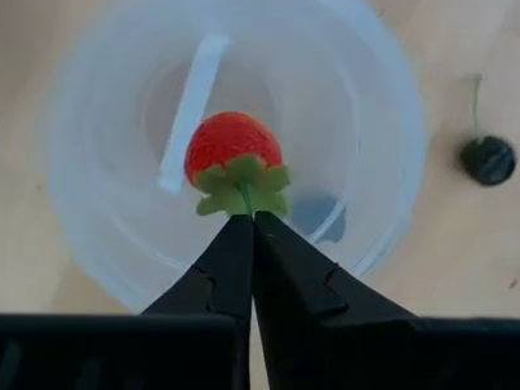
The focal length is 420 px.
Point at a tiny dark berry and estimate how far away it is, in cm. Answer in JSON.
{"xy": [487, 153], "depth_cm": 20.4}
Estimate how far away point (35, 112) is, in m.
0.19
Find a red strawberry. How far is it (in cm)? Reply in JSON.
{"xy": [245, 182], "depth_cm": 11.9}
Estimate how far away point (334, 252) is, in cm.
22.0
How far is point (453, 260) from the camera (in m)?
0.23
